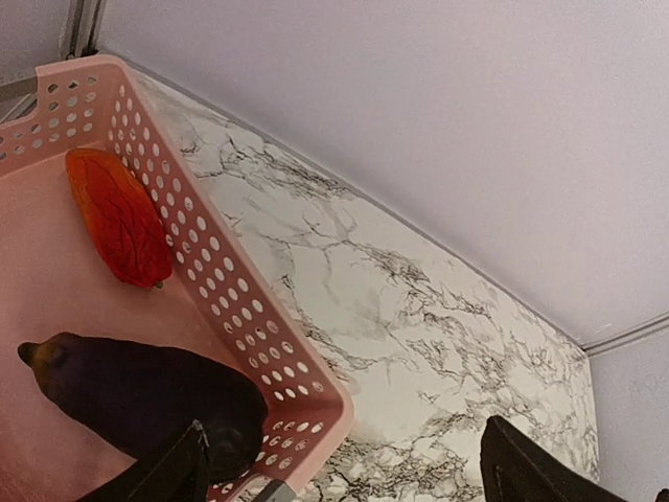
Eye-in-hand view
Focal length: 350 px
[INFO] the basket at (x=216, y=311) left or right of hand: left
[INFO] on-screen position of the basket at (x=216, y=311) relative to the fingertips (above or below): above
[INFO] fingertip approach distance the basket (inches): 5
